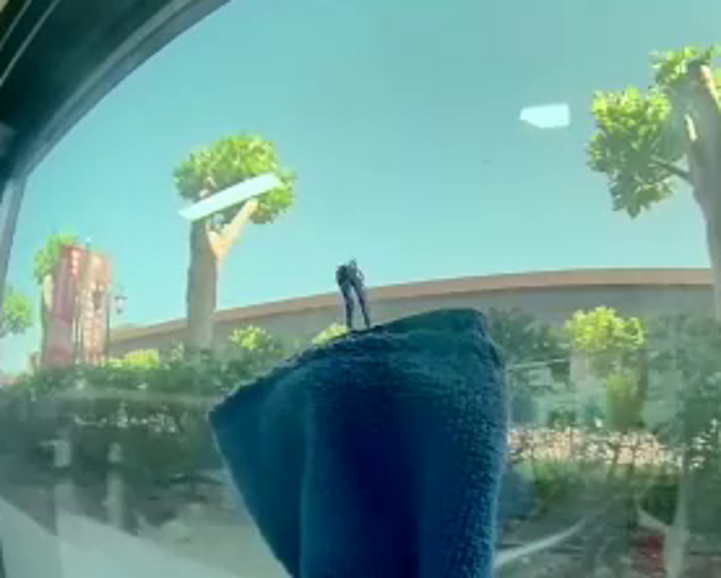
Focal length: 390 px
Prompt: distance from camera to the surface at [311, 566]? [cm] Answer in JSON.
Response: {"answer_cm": 6.9}

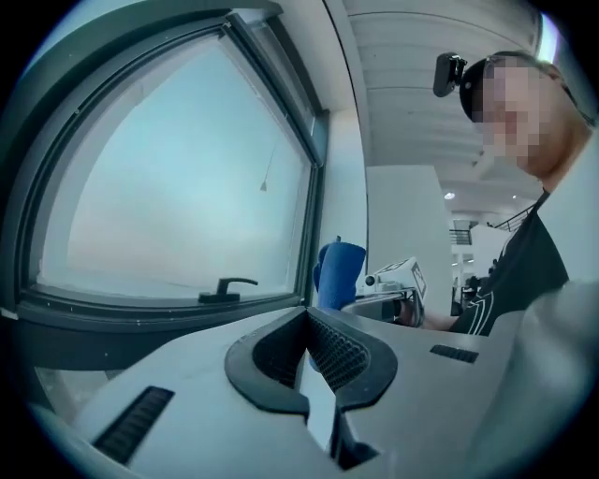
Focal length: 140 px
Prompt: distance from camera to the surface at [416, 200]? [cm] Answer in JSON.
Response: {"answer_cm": 65.4}

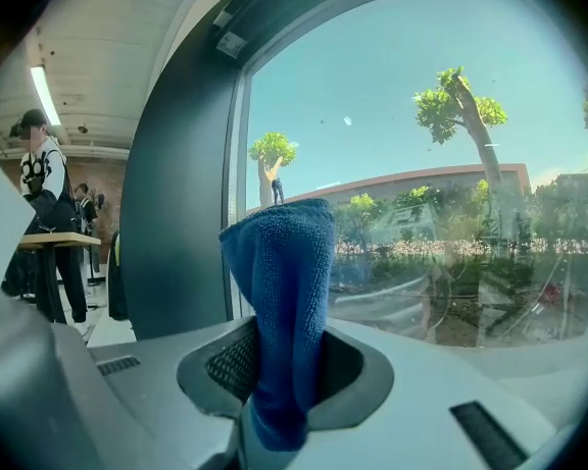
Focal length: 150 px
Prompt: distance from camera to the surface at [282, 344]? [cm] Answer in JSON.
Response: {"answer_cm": 7.2}

